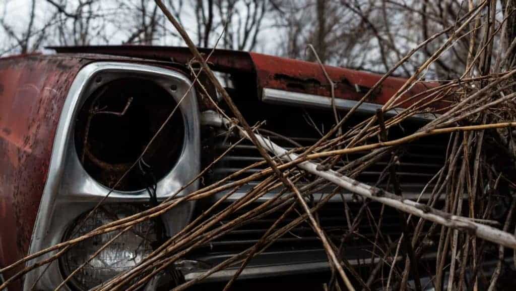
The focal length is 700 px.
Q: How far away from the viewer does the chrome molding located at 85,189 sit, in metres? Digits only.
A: 0.966
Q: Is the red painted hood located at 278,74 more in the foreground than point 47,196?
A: Nope
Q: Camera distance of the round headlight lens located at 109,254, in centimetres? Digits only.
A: 99.9
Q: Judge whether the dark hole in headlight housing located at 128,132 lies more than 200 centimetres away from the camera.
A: Nope
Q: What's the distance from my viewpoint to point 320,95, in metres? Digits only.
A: 1.151
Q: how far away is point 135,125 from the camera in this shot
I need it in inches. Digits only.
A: 42.5
